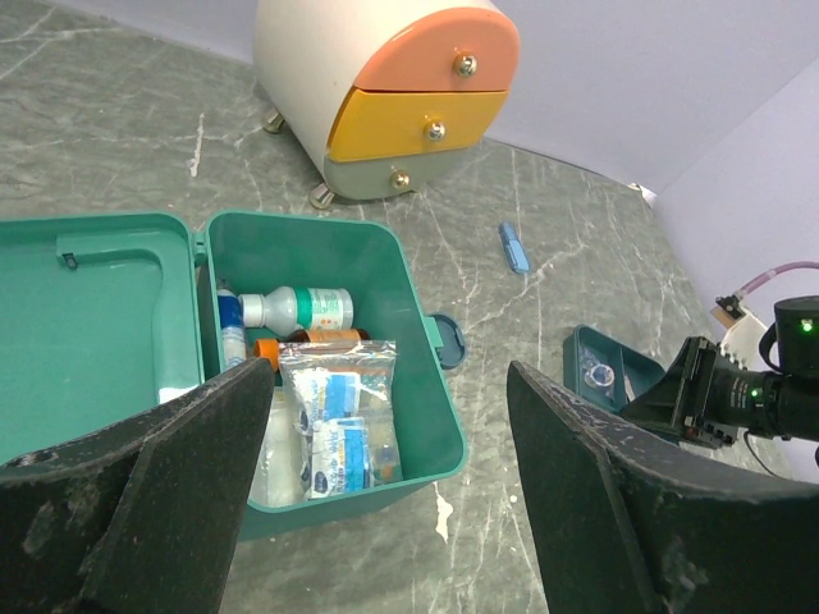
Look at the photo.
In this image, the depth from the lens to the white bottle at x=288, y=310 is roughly 17.2 in.
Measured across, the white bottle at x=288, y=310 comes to 1.5 in.
